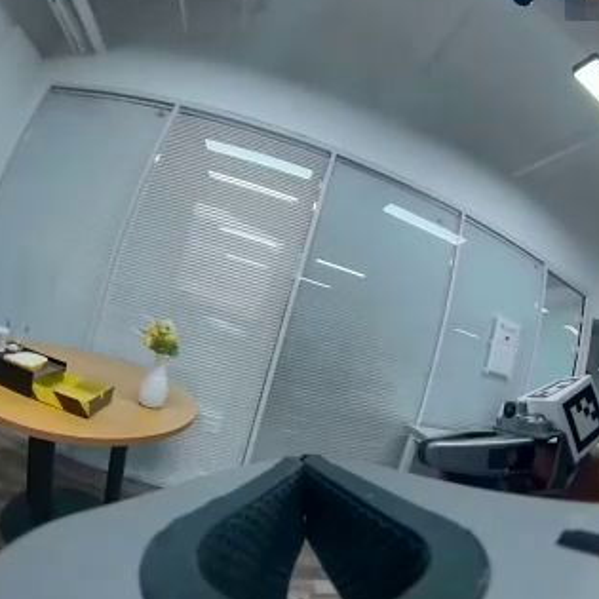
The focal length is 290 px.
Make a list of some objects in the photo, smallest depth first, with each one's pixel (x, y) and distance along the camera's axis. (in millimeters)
- yellow box: [82, 398], 797 mm
- white vase: [154, 386], 953 mm
- yellow flower: [160, 337], 978 mm

